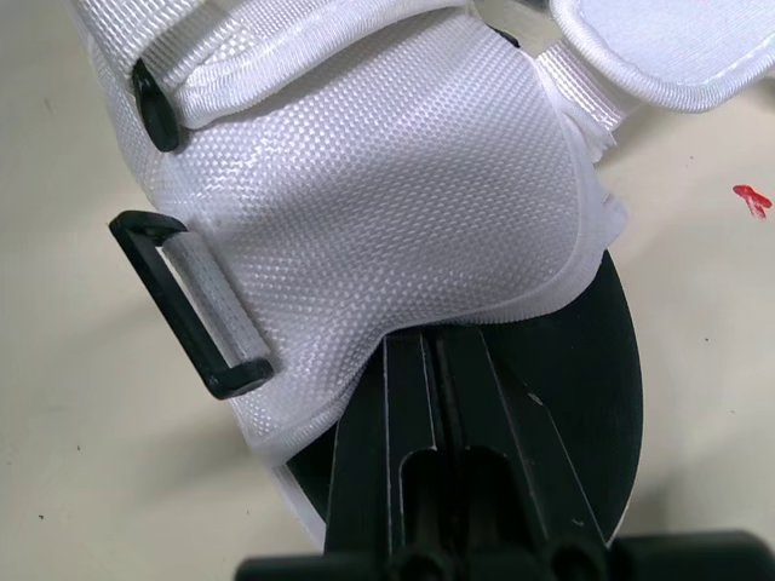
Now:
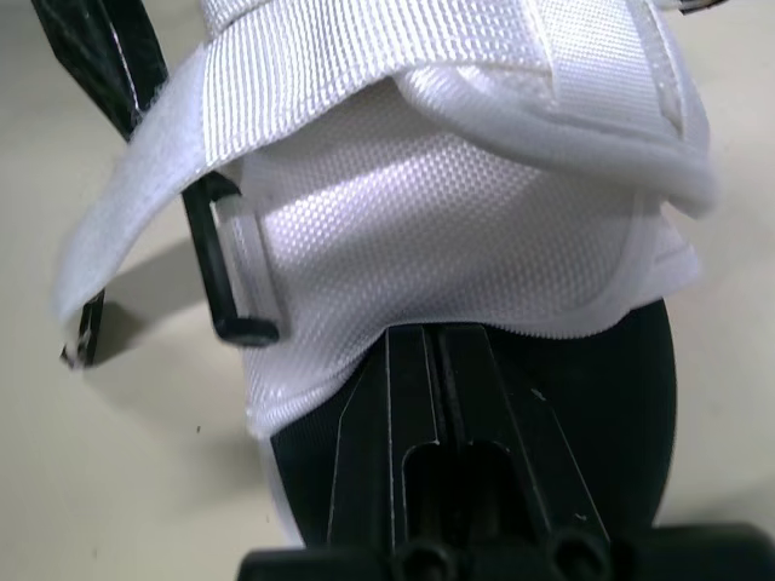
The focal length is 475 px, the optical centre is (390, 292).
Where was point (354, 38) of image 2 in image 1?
out of view
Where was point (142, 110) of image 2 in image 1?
moved
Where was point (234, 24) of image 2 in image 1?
out of view
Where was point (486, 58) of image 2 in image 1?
out of view
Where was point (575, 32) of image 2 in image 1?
out of view
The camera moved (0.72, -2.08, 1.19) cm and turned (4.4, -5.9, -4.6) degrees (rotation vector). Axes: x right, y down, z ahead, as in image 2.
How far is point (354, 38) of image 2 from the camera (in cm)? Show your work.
In image 1: out of view, so can't triangulate
Depth ≈ 6.6 cm
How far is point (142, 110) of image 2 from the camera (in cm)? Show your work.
In image 1: it moved, so can't triangulate
Depth ≈ 7.6 cm
